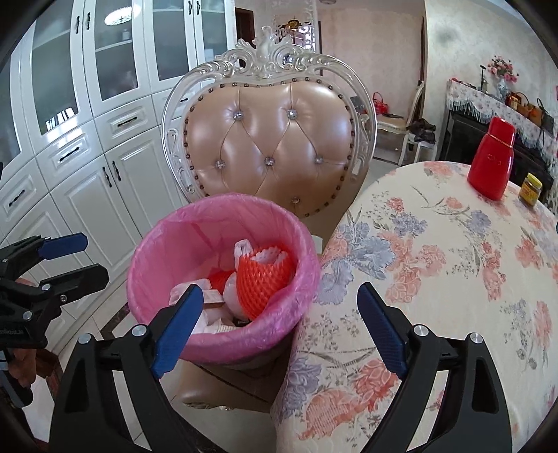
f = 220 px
The distance between the lens and pixel (351, 81) is 41 cm.
The direct distance between the cream tufted chair at (272, 132) and the pink liner at (216, 202) works out to 23 cm.
Measured in 3D, the distance from pixel (351, 81) to the floral cloth at (436, 261) is 44 cm.
The image puts the cream tufted chair at (272, 132) at a depth of 45 cm.
The range from the camera to the floral cloth at (436, 261) is 26 cm.
The image puts the pink liner at (216, 202) at a depth of 33 cm.
When pixel (319, 240) and pixel (298, 338) are compared by distance to the camera, the closer is pixel (298, 338).
